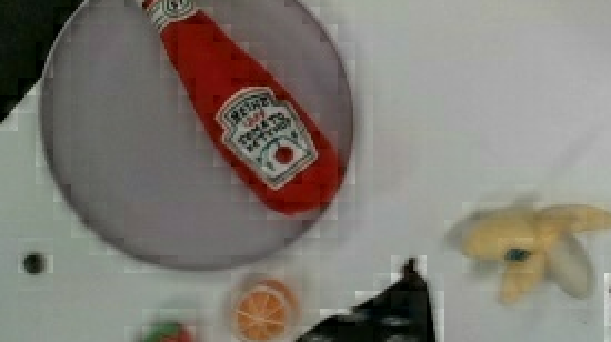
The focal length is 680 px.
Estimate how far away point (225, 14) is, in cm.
58.6
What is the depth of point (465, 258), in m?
0.58
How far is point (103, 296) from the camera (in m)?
0.58
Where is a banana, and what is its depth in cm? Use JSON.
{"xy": [532, 240], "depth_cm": 57.1}
